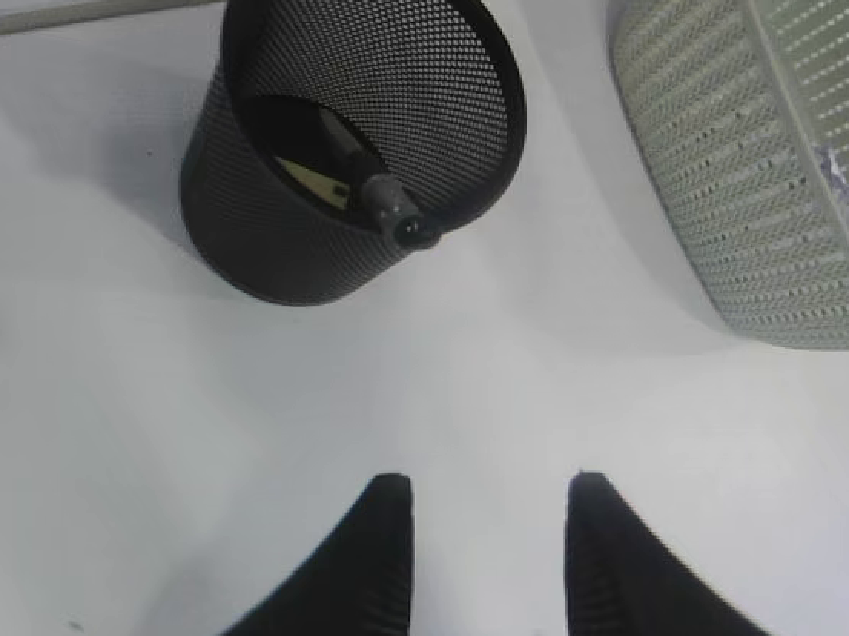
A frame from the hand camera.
With respect to the gripper, is the holder at <361, 135> located on the left or on the right?
Left.
